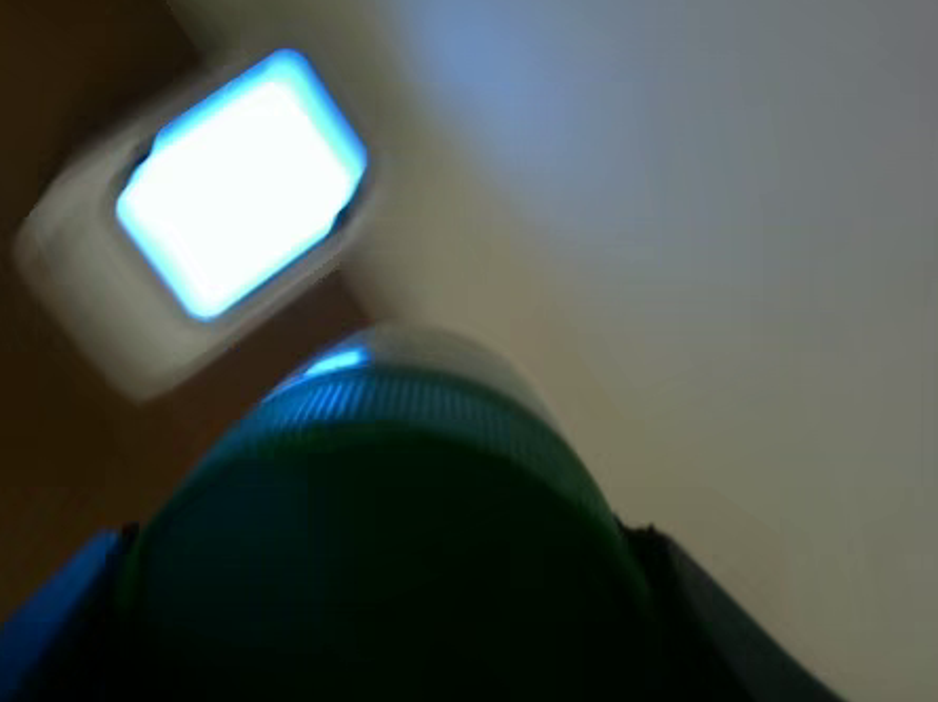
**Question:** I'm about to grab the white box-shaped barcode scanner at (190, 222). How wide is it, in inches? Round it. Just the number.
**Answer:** 4

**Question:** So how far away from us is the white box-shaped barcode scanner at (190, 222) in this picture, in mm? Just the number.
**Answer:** 276

